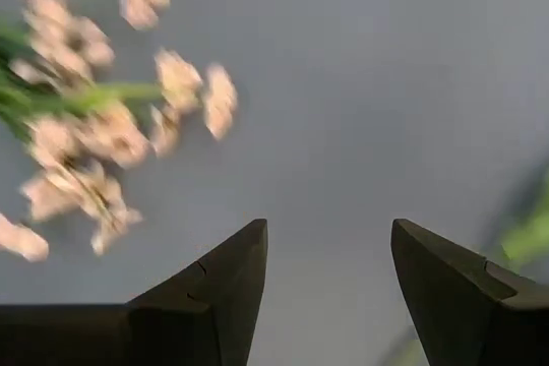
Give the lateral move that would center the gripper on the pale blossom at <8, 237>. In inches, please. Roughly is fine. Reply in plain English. Best guess: 7 inches left.
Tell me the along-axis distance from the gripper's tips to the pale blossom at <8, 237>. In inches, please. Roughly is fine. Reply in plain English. Approx. 3 inches.
